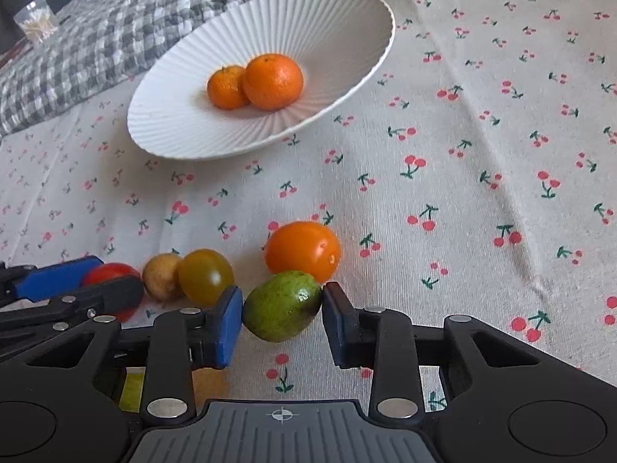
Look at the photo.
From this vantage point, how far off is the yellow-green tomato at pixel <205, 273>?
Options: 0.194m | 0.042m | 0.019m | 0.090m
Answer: 0.194m
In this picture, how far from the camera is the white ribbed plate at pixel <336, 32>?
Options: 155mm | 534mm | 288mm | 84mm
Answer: 288mm
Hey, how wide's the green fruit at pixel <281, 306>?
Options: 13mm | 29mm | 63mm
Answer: 29mm
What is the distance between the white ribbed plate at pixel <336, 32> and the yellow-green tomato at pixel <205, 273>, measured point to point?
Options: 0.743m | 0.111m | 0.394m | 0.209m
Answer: 0.209m
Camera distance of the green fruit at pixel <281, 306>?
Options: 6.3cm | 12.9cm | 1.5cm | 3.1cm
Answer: 12.9cm
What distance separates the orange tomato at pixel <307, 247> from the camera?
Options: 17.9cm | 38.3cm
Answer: 17.9cm
